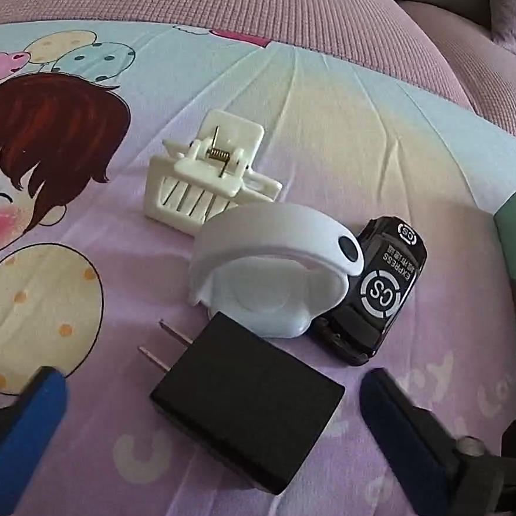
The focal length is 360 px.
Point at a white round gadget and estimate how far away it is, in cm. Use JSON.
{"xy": [242, 248], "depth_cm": 11.1}
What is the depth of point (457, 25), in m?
0.461
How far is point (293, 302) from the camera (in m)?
0.129
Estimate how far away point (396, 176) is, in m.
0.185
